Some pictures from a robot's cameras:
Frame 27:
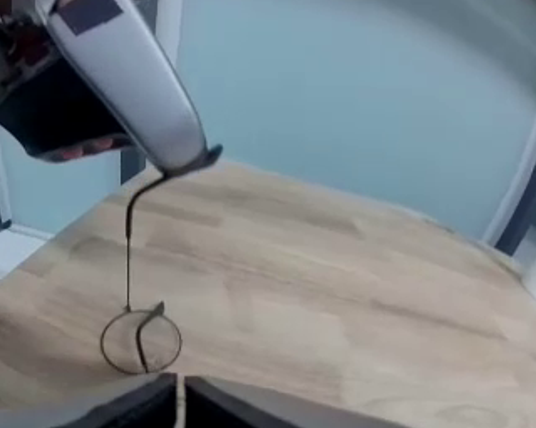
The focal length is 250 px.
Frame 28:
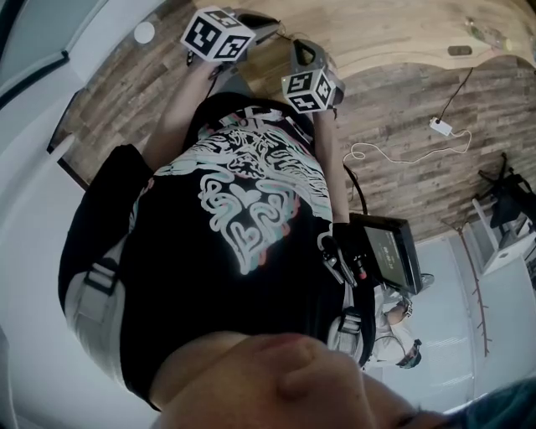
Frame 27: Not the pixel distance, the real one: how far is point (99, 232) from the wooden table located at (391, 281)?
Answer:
36.1 cm
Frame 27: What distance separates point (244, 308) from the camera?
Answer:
20.7 cm
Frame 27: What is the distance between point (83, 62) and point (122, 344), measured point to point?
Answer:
16.5 cm
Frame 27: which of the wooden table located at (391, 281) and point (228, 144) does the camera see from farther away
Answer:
point (228, 144)
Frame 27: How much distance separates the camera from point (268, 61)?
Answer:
85.5 cm
